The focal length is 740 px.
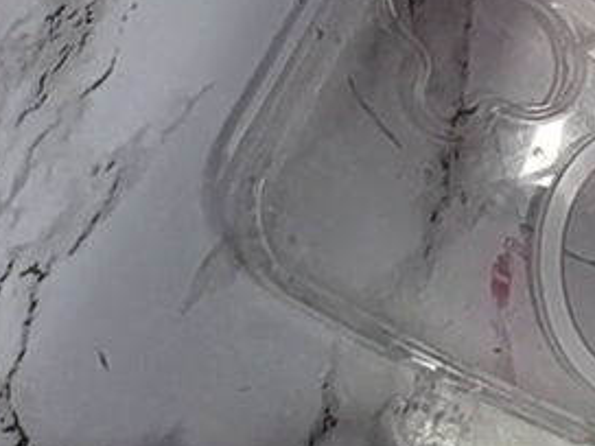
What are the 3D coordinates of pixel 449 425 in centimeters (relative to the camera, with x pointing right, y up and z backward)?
(2.5, -3.4, -11.9)

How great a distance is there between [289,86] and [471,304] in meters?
0.05

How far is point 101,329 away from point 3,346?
0.051 ft

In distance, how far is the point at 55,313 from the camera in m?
0.11

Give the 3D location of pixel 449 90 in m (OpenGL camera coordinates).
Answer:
(0.027, 0.023, -0.127)

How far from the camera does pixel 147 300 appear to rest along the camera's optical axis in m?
0.11

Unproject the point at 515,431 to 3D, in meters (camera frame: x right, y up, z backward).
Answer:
(0.037, -0.037, -0.121)

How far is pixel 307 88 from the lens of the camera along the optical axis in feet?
0.40

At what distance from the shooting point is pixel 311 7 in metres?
0.12

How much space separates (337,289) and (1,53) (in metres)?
0.07

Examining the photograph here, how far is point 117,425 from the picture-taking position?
10.7 centimetres

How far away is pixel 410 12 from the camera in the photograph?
12.7 centimetres

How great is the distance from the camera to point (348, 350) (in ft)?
0.38

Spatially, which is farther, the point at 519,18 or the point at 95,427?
the point at 519,18

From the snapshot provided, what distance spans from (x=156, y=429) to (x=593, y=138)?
0.09 m

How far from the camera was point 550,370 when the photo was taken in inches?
4.89

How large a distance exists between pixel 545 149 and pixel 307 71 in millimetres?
46

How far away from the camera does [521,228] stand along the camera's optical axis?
0.415 feet
